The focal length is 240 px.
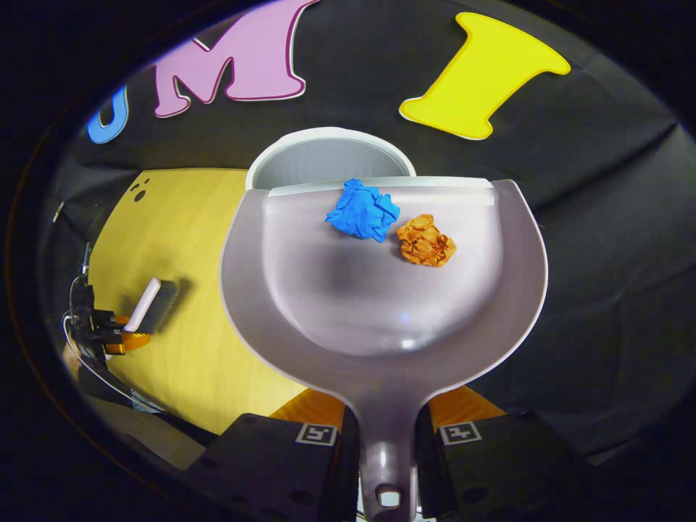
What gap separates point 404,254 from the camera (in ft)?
0.524

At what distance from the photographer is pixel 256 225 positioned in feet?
0.596

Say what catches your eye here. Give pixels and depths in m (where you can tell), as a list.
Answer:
- desk (158, 217)
- garbage bin (325, 156): 0.357 m
- blue wad (362, 210): 0.165 m
- dustpan (383, 290): 0.161 m
- orange wad (426, 241): 0.154 m

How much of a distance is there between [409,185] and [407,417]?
0.171m

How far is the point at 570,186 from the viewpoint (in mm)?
275

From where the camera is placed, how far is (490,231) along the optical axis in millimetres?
155

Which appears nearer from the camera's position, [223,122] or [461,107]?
[461,107]

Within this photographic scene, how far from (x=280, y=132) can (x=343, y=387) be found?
45.8 cm

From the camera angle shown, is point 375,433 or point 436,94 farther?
point 436,94

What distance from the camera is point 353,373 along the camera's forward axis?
12.1 centimetres

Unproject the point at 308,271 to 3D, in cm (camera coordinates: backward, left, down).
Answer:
(-17.5, 3.0, 0.9)

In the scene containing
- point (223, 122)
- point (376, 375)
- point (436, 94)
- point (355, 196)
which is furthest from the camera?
point (223, 122)

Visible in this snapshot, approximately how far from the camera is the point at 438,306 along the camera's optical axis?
0.150 m

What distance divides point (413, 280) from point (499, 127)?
0.321 m

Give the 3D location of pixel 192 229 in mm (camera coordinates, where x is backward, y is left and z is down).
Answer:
(-451, 368, -84)

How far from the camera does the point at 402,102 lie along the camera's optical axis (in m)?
0.265

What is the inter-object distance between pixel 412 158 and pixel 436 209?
11.20 inches

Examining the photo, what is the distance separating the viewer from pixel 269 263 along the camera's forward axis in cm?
17.8
